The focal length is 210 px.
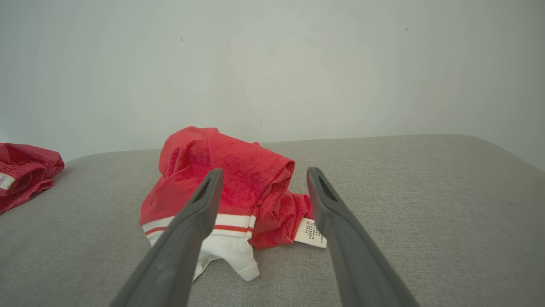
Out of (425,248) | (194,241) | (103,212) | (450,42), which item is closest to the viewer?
(194,241)

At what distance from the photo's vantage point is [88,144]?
30.58 inches

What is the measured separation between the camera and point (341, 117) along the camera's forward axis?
59.8 centimetres

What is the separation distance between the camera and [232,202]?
189 mm

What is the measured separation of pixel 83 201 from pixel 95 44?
542 millimetres

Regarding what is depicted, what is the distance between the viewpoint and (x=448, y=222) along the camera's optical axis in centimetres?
22.3

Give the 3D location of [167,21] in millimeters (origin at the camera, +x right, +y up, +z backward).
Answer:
(-281, 397, -541)

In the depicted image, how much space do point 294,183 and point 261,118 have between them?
377mm

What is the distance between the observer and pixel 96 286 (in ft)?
0.688

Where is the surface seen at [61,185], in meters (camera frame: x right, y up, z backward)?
(-0.431, -0.031, -0.405)

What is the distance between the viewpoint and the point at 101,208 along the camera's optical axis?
0.311m

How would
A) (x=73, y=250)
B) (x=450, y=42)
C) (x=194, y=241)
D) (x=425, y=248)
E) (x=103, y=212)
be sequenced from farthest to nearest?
1. (x=450, y=42)
2. (x=103, y=212)
3. (x=73, y=250)
4. (x=425, y=248)
5. (x=194, y=241)

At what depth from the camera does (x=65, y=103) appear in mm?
702

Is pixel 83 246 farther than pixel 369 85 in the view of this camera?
No

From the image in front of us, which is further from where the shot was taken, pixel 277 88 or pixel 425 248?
pixel 277 88

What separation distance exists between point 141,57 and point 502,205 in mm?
837

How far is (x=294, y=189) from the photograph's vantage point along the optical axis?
0.297 m

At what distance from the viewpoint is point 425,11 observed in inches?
17.95

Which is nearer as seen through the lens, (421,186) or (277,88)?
(421,186)

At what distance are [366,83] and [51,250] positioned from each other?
0.696 metres

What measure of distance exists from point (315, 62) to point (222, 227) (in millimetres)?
513

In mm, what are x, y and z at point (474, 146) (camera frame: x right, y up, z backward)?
(378, 44, -378)

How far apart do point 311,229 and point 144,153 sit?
18.28 inches
